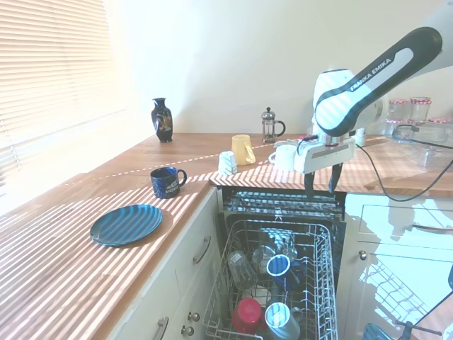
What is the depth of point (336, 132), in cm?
60.2
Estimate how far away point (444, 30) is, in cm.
44.7
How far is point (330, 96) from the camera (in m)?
0.59
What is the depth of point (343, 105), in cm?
56.9
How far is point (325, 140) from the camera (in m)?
0.73
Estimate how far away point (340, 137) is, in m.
0.73
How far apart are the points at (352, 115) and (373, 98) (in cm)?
5.1
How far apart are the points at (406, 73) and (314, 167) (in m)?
0.33
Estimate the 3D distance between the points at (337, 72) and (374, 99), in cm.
16.7
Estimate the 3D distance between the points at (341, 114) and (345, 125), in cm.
2.6
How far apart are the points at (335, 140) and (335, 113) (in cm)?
16.2
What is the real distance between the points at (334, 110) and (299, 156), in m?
0.18
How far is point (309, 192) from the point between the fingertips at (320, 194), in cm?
5.6
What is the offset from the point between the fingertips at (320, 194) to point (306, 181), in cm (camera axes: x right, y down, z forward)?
-5.5, -3.9, -3.9
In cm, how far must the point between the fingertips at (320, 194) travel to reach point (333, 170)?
7.9
